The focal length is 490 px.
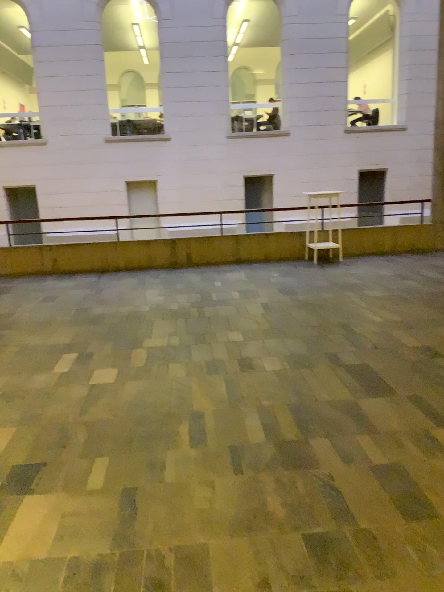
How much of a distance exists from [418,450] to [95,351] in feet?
9.37

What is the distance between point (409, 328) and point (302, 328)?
102cm

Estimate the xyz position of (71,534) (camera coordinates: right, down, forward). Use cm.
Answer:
(-65, 107, 214)

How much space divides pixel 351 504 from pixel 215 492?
2.11 feet

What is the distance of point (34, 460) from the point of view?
274cm

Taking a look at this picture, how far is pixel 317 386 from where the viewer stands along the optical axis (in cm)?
354

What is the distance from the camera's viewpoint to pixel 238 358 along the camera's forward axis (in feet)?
13.6

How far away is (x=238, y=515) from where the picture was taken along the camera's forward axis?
2.22 metres

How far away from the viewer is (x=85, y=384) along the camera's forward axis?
3.75 metres

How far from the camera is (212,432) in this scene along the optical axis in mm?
2961

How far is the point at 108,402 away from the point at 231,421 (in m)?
0.91

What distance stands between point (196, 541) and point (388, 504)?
889 mm

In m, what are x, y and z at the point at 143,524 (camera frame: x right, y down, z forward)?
(-0.35, 1.05, 2.19)

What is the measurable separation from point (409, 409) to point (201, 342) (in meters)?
2.02

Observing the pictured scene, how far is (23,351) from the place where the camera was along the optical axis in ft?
14.8

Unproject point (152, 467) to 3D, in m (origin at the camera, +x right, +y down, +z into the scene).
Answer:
(-0.37, 0.95, 2.63)

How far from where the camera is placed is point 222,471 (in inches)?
101

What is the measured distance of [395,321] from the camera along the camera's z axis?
4996 mm
